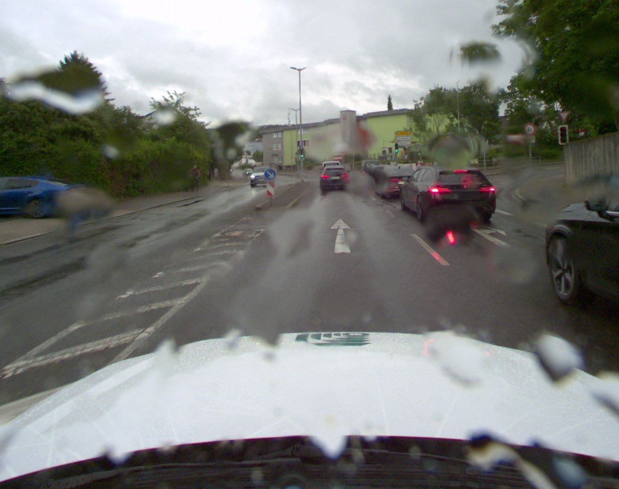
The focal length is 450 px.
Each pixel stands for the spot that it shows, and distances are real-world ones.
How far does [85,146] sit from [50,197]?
3934 millimetres

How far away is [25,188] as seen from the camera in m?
15.2

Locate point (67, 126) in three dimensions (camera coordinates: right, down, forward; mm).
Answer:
(-9954, -4852, 18425)

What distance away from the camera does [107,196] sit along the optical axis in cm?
2124

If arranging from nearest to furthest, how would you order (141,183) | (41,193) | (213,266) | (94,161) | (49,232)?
(213,266)
(49,232)
(41,193)
(94,161)
(141,183)

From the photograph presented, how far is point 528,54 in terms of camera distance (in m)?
20.3

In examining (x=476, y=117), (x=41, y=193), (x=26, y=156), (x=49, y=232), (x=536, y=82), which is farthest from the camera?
(x=476, y=117)

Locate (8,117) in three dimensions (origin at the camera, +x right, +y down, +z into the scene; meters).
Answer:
(-11.10, -4.70, 16.52)

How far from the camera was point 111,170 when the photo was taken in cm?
2109

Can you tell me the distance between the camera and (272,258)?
758 cm

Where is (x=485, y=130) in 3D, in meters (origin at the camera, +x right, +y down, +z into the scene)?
(25.55, -16.31, 62.52)

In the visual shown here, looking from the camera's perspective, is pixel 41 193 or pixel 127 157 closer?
pixel 41 193

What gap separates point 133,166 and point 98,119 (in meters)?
3.50

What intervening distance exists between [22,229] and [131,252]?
6.43 metres

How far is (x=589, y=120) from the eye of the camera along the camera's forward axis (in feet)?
73.2

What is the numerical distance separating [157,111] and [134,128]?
20.3 meters

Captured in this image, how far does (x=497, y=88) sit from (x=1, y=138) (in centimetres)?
6175

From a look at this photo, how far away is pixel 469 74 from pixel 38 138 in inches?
2408

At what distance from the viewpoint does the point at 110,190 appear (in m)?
21.4

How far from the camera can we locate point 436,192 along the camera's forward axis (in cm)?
1107

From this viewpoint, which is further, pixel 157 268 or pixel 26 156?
pixel 26 156

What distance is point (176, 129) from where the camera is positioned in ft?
126

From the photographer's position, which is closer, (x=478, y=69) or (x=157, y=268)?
(x=157, y=268)
